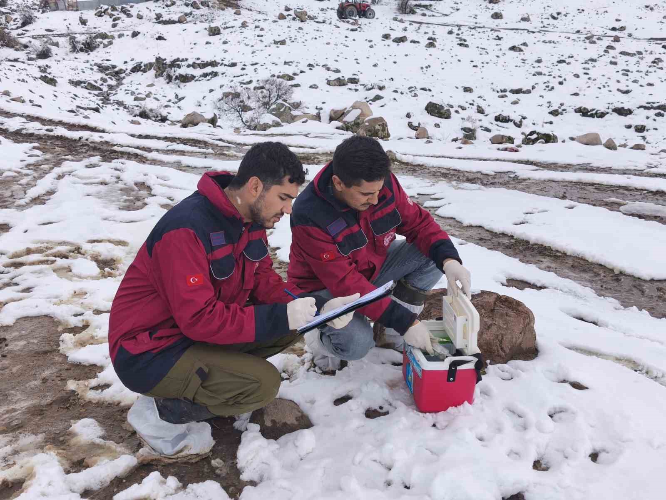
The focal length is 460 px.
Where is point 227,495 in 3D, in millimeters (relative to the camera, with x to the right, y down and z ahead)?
(-412, 957, 1799)

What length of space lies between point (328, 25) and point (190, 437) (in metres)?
25.0

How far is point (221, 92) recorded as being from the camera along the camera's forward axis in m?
17.5

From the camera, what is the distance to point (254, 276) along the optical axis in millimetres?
2176

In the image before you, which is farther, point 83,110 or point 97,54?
point 97,54

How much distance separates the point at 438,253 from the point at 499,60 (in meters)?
20.2

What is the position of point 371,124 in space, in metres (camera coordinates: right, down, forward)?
(0.88, -2.88, 10.58)

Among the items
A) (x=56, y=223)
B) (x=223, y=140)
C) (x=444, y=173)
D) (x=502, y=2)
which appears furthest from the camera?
(x=502, y=2)

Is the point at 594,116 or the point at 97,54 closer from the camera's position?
the point at 594,116

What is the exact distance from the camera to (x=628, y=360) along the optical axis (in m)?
2.47

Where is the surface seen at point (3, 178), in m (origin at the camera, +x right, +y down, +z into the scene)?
(-4.33, -0.93, 6.05)

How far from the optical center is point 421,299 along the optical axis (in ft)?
9.09

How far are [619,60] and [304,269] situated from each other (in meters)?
21.0

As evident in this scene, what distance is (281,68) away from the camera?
62.1ft

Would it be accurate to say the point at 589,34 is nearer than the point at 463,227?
No

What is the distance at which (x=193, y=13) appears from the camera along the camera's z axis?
26000 millimetres

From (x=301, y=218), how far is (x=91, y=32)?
2866cm

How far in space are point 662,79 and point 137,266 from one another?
19.8 metres

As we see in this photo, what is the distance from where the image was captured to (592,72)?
1752 cm

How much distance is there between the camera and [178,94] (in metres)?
18.0

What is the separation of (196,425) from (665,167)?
8.09m

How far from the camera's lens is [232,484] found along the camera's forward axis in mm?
1854

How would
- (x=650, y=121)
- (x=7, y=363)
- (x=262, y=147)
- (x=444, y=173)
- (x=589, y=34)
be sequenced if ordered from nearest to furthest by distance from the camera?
(x=262, y=147), (x=7, y=363), (x=444, y=173), (x=650, y=121), (x=589, y=34)
